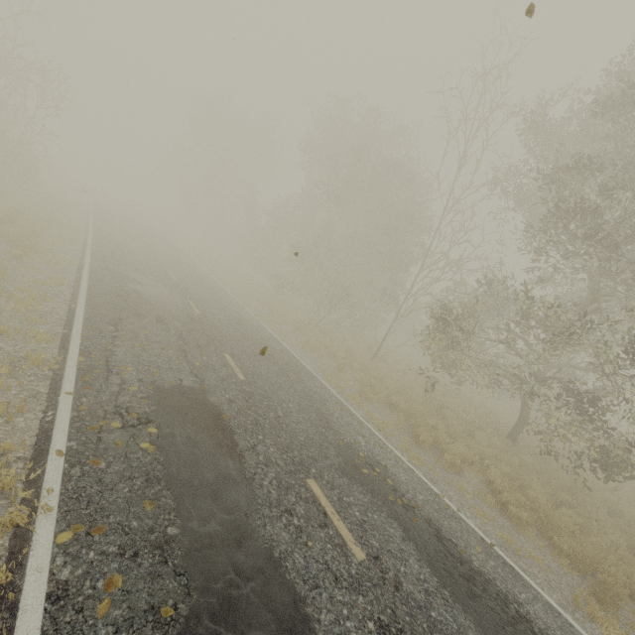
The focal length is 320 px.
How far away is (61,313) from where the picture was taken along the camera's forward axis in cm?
806

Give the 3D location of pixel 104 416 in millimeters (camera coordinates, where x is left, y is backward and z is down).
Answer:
(3425, -5109, 1589)

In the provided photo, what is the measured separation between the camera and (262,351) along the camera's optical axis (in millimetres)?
2145

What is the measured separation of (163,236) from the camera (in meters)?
31.6

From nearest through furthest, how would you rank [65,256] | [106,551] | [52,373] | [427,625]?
1. [106,551]
2. [427,625]
3. [52,373]
4. [65,256]

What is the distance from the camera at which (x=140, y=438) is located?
195 inches

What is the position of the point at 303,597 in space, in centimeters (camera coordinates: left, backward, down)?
(16, -363, 321)

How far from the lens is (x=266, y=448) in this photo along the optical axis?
19.6ft

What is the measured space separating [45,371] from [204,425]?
301 cm

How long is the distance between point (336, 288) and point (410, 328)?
1510 cm

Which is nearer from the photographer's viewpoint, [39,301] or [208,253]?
[39,301]

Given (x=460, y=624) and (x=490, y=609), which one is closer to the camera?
(x=460, y=624)

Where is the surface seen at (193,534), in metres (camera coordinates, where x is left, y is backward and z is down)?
(1.49, -3.83, 2.62)

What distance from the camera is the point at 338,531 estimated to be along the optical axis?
4.80 meters

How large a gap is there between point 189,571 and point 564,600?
704cm

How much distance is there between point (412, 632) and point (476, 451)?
28.7 ft

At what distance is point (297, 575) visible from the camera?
3854 millimetres

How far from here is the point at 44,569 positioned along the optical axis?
2.97 m

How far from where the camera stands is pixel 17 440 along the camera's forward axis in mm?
4250

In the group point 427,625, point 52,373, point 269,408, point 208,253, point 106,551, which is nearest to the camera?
point 106,551

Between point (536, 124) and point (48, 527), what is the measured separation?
1794cm

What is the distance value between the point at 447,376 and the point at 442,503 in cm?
2020

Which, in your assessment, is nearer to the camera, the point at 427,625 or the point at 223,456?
the point at 427,625
